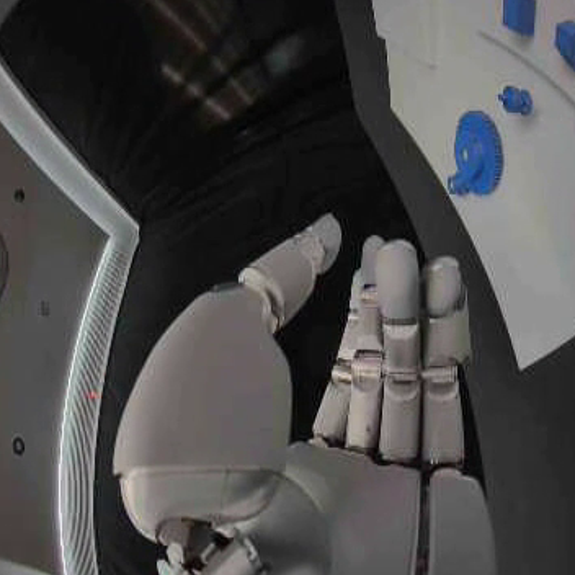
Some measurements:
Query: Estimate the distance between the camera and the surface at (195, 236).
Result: 1.3 m
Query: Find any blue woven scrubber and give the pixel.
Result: No blue woven scrubber in this image
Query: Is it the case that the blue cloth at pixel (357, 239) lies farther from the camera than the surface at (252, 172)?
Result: Blue cloth not found
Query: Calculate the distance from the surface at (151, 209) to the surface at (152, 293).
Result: 0.8 m
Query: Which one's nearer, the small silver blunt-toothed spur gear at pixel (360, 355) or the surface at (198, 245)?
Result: Not found
